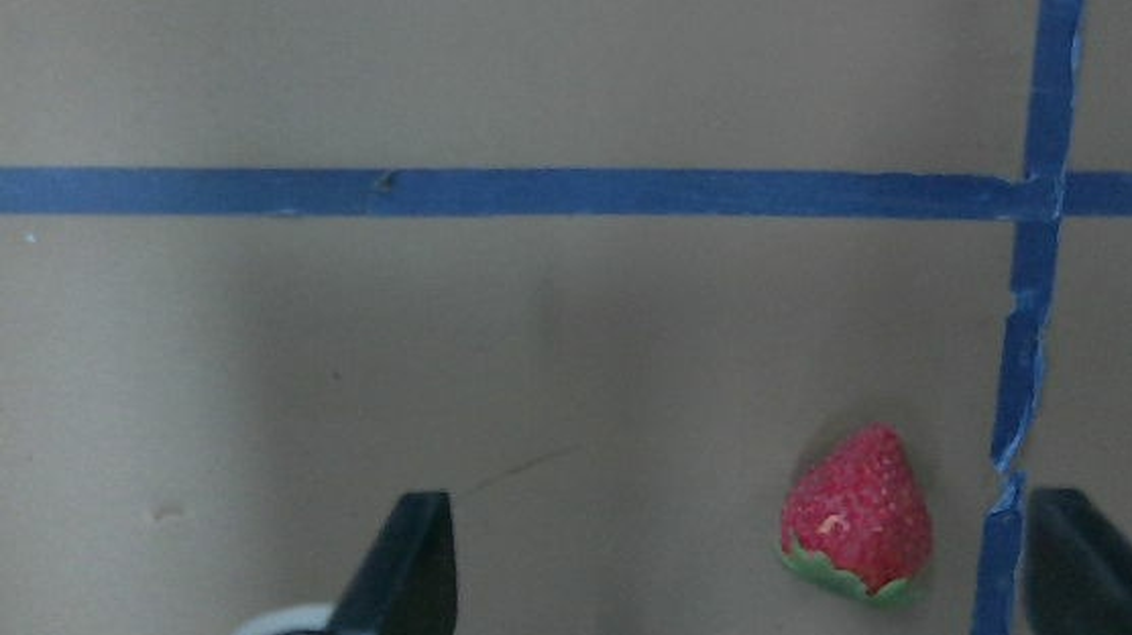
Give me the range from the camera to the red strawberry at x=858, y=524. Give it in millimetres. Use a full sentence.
The red strawberry at x=858, y=524 lies at roughly 191 millimetres from the camera.
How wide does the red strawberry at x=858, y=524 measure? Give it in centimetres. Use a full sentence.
The estimated width of the red strawberry at x=858, y=524 is 3.1 centimetres.
